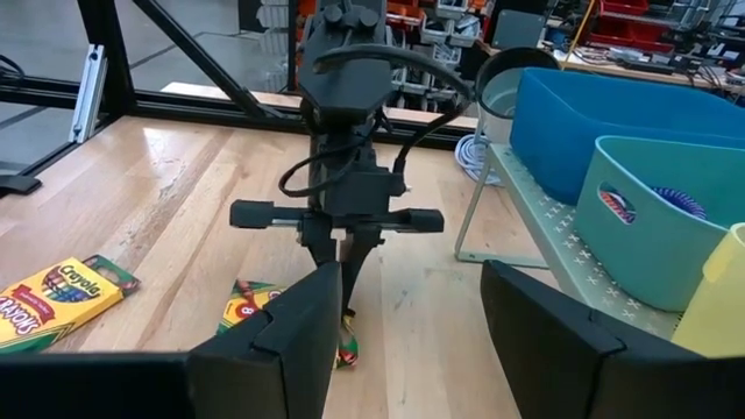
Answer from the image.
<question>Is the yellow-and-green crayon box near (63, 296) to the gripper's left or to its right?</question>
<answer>Left.</answer>
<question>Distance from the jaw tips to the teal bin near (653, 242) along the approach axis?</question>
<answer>Approximately 6.9 cm.</answer>
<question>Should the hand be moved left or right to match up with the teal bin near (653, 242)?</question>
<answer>Right.</answer>
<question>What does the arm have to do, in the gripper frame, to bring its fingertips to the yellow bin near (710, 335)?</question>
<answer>Right by 12.5 cm / down by 4.4 cm / forward by 2.7 cm.</answer>
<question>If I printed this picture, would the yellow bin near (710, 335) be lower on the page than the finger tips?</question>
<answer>Yes.</answer>
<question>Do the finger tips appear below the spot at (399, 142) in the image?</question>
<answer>Yes.</answer>
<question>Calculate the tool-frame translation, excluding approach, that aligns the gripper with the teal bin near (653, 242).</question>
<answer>Right by 12.6 cm / down by 2.2 cm.</answer>
